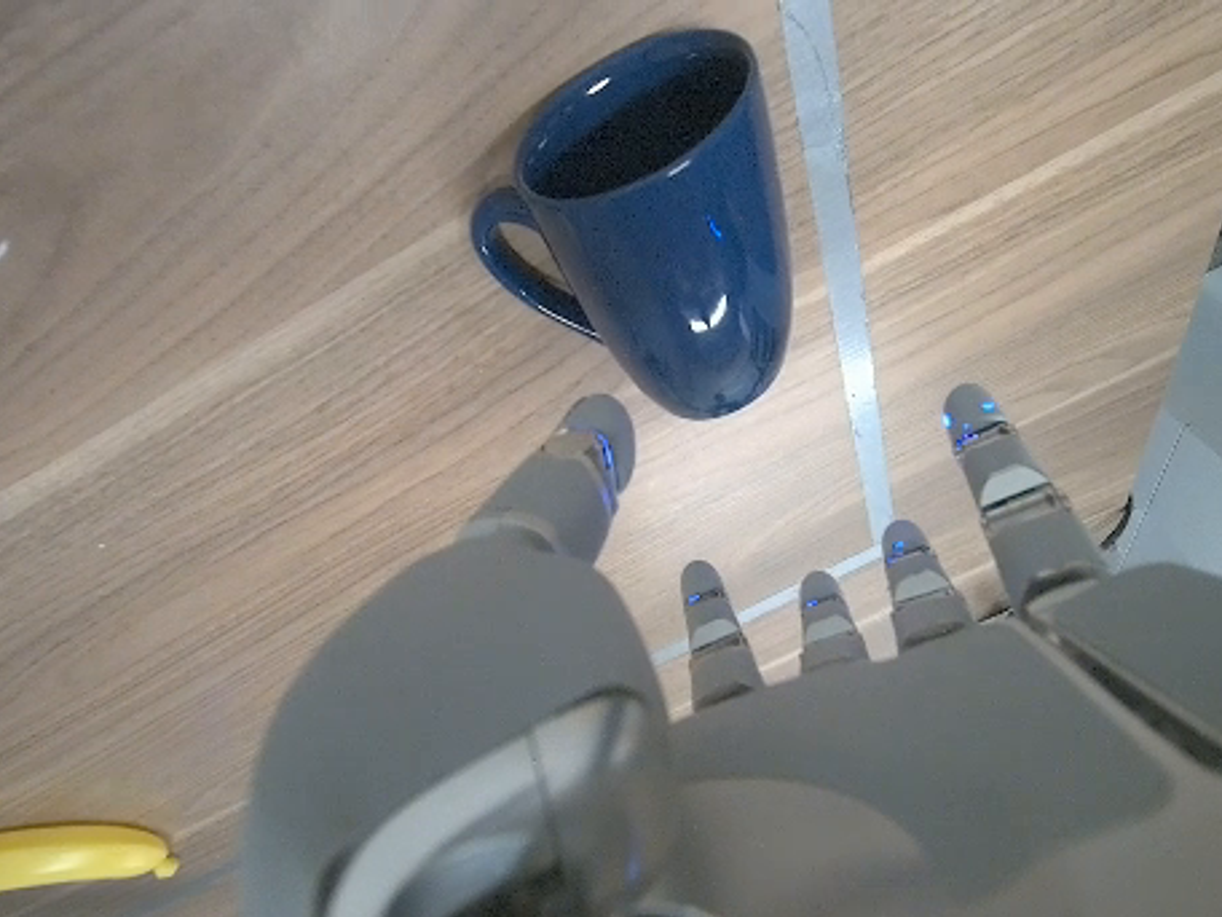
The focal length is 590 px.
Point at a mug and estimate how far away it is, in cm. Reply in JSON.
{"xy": [668, 221], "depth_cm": 17.9}
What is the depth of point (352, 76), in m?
0.202
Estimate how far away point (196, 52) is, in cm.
18.9
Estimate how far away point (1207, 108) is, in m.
0.293
